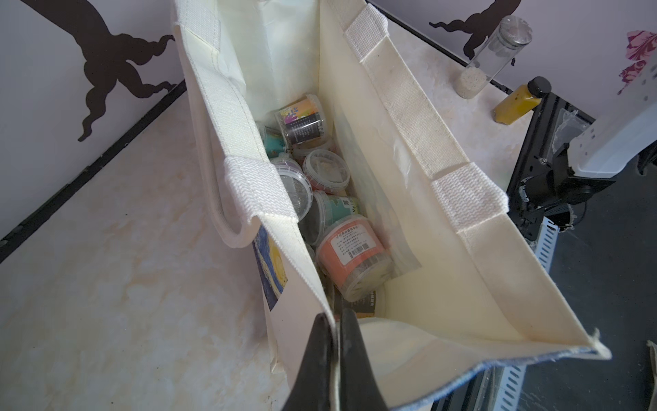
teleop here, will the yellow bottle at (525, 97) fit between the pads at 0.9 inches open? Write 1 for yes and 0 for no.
0
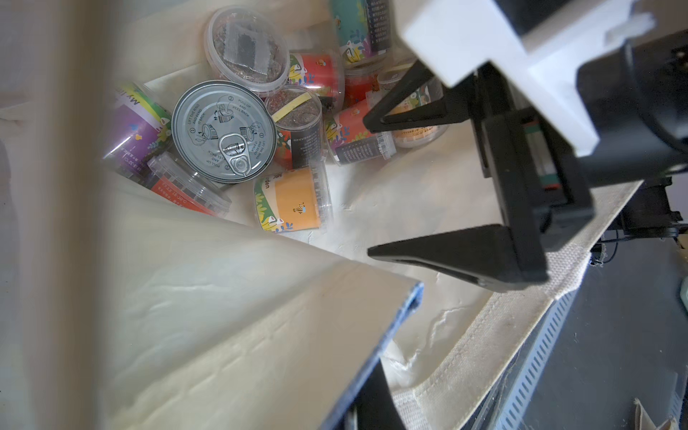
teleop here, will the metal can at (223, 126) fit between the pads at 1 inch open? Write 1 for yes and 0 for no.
0
